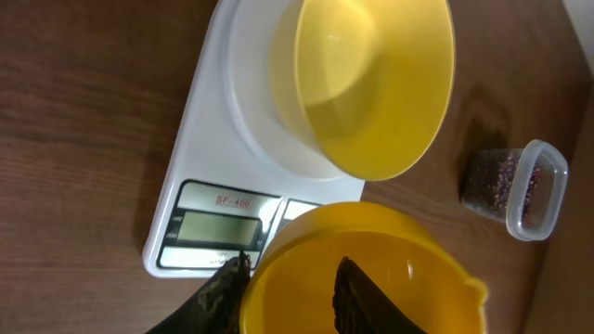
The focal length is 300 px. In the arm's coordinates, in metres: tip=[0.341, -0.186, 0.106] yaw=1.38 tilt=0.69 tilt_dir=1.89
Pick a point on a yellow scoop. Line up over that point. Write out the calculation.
Yellow scoop: at (362, 57)
Spot straight below the gripper: (196, 206)
Error right in the image ≈ 0.105 m
Error up in the image ≈ 0.093 m
Image right, in the arm's axes = (cos(yaw), sin(yaw)) = (cos(1.38), sin(1.38)) = (0.190, 0.982)
Image up, in the arm's axes = (-sin(yaw), cos(yaw)) = (-0.982, 0.190)
Move = error right * image right + error up * image up = 0.105 * (0.190, 0.982) + 0.093 * (-0.982, 0.190) = (-0.071, 0.121) m
Target = tip + move = (0.341, -0.186) + (-0.071, 0.121) = (0.270, -0.065) m
Distance to move = sqrt((-0.071)^2 + 0.121^2) = 0.140 m
Lined up to begin with (within 0.02 m)? 0.140 >= 0.02, so no
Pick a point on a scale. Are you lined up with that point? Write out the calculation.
Scale: at (248, 177)
Spot straight below the gripper: (196, 206)
Error right in the image ≈ 0.032 m
Error up in the image ≈ 0.014 m
Image right, in the arm's axes = (cos(yaw), sin(yaw)) = (cos(1.38), sin(1.38)) = (0.190, 0.982)
Image up, in the arm's axes = (-sin(yaw), cos(yaw)) = (-0.982, 0.190)
Move = error right * image right + error up * image up = 0.032 * (0.190, 0.982) + 0.014 * (-0.982, 0.190) = (-0.008, 0.034) m
Target = tip + move = (0.341, -0.186) + (-0.008, 0.034) = (0.333, -0.152) m
Distance to move = sqrt((-0.008)^2 + 0.034^2) = 0.035 m
Lined up (within 0.02 m)? 0.035 >= 0.02, so no
